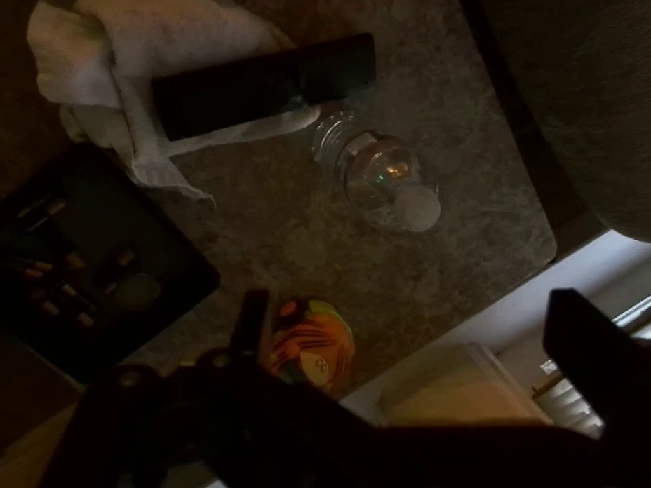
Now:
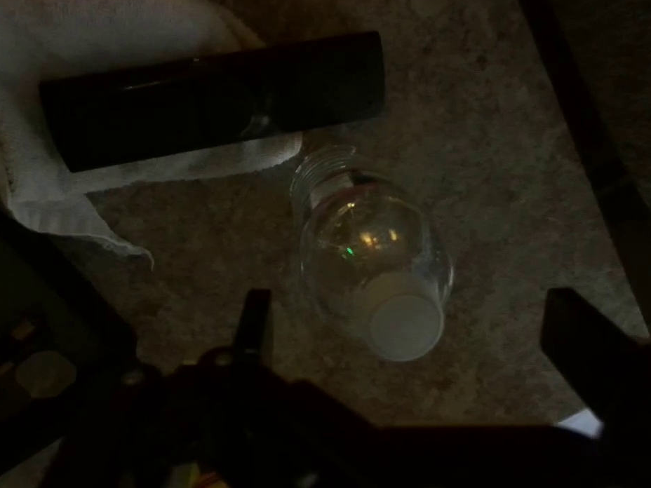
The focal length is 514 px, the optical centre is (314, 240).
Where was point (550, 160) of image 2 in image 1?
[484, 114]
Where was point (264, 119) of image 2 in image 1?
[298, 97]
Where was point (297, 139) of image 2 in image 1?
[317, 109]
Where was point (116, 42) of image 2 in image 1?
[205, 51]
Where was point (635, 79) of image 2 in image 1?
[535, 62]
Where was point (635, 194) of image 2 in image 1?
[540, 135]
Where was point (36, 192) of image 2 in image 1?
[147, 157]
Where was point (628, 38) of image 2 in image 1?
[530, 37]
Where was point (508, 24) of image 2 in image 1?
[455, 23]
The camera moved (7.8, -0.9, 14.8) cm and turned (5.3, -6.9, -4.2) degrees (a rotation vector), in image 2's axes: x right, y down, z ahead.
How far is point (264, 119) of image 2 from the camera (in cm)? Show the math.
In image 1: (298, 97)
Lens distortion: small
Corrected for the turn = (298, 97) rotated by (-5.3, 6.9, 4.2) degrees = (368, 148)
Shift in x = 368 − 264 = 104 px
Pixels from centre = 368 − 314 = 54 px
Depth = (focal length × move right − pixels from centre × move ahead) / shift = (514 × 7.8 − 54 × 14.8) / 104 = (4009.2 − 799.2) / 104 = 3210 / 104 = 30.9 cm
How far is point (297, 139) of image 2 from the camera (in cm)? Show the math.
In image 1: (317, 109)
Lens distortion: small
Corrected for the turn = (317, 109) rotated by (-5.3, 6.9, 4.2) degrees = (386, 161)
Shift in x = 386 − 297 = 89 px
Pixels from centre = 386 − 314 = 72 px
Depth = (focal length × move right − pixels from centre × move ahead) / shift = (514 × 7.8 − 72 × 14.8) / 89 = (4009.2 − 1065.6) / 89 = 2943.6 / 89 = 33.1 cm
